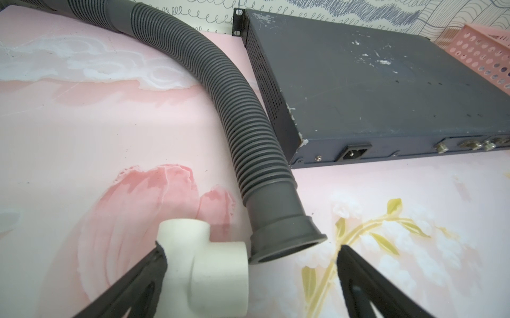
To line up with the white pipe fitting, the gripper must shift left.
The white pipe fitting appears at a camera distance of 4 inches.
